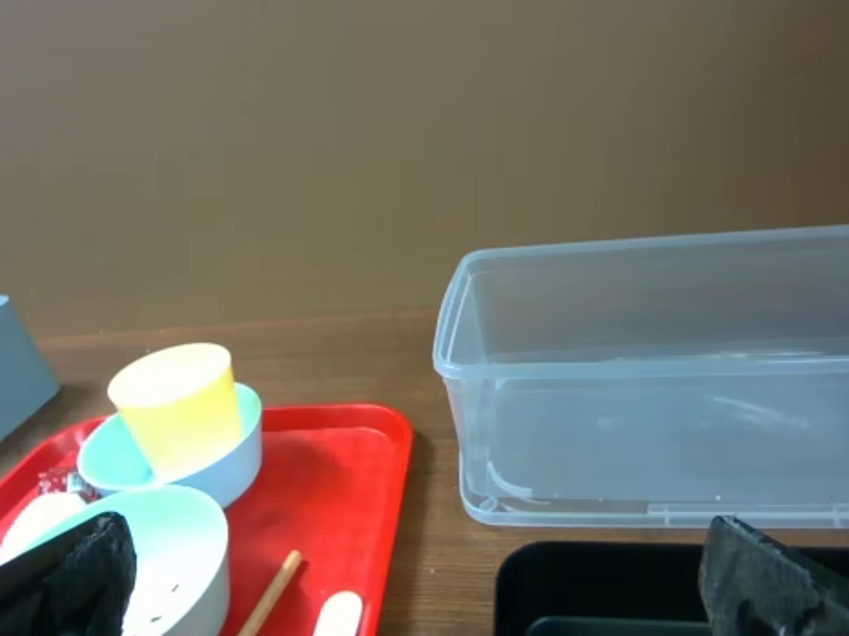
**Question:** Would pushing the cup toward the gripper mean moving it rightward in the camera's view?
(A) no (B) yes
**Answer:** B

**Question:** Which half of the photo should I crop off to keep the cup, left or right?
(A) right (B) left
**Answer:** A

